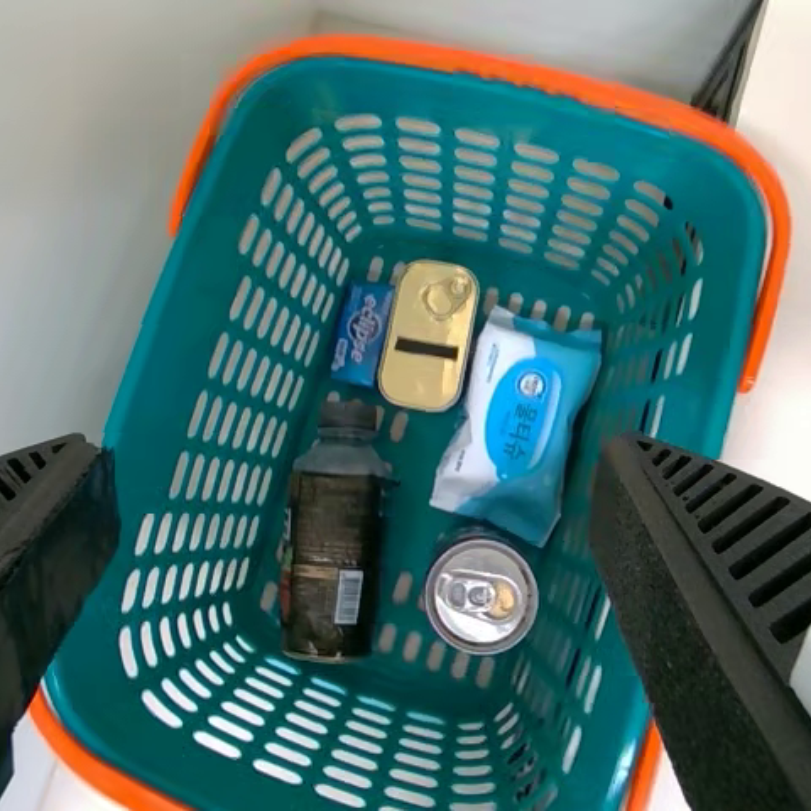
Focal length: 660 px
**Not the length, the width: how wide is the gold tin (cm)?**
Around 5.6 centimeters.

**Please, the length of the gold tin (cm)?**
Around 10.1 centimeters.

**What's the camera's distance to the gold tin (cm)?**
Around 44.7 centimeters.

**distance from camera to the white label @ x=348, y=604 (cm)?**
Around 40.7 centimeters.

